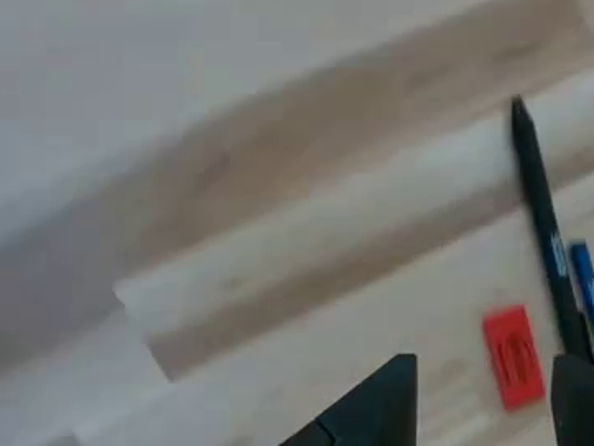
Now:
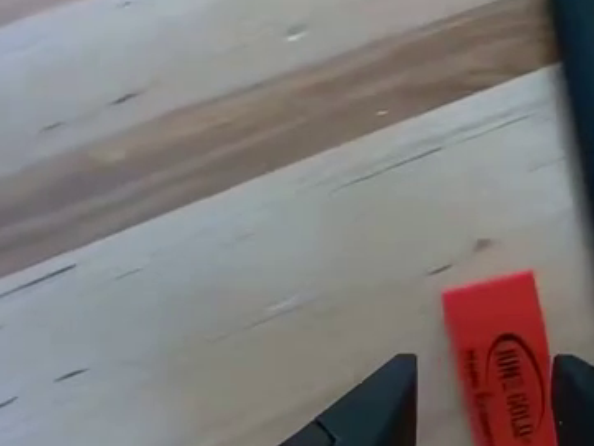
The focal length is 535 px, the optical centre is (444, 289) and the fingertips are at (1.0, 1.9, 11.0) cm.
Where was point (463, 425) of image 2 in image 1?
[492, 376]
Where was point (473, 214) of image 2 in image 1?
[494, 279]
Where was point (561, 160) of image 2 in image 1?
[531, 252]
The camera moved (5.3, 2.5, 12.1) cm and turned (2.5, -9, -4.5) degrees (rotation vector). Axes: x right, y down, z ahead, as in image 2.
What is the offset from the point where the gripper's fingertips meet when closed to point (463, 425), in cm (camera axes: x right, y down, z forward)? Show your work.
Match in image 1: (492, 376)
Lens distortion: small
Corrected for the turn = (492, 376) rotated by (-2.5, 9, 4.5) degrees = (571, 410)
Disparity in x = 571 - 463 = 108 px
Pixels from centre = 571 - 444 = 127 px
Depth = (focal length · move right - pixels from centre · move ahead) / disparity = (535 · 5.3 - 127 · 12.1) / 108 = (2835.5 - 1536.7) / 108 = 1298.8 / 108 = 12.0 cm
Right of the camera = (x - centre x) · depth / focal length = (463 - 444) · 12.0 / 535 = 0.4 cm
Down from the camera = (y - centre y) · depth / focal length = (425 - 289) · 12.0 / 535 = 3.1 cm
From the fingertips = (right, down, depth) - fingertips = (0.4, 3.1, 12.0) - (1.0, 1.9, 11.0) = (-0.6, 1.2, 1.0) cm
If I closed now, would that point be between the fingertips? maybe
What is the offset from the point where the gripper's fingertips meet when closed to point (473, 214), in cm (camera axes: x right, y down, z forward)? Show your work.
Match in image 1: (494, 279)
Lens distortion: small
Corrected for the turn = (494, 279) rotated by (-2.5, 9, 4.5) degrees = (580, 310)
Disparity in x = 580 - 473 = 107 px
Pixels from centre = 580 - 444 = 136 px
Depth = (focal length · move right - pixels from centre · move ahead) / disparity = (535 · 5.3 - 136 · 12.1) / 107 = (2835.5 - 1645.6) / 107 = 1189.9 / 107 = 11.1 cm
Right of the camera = (x - centre x) · depth / focal length = (473 - 444) · 11.1 / 535 = 0.6 cm
Down from the camera = (y - centre y) · depth / focal length = (214 - 289) · 11.1 / 535 = -1.6 cm
From the fingertips = (right, down, depth) - fingertips = (0.6, -1.6, 11.1) - (1.0, 1.9, 11.0) = (-0.4, -3.5, 0.1) cm
If I closed now, would that point be between the fingertips? no
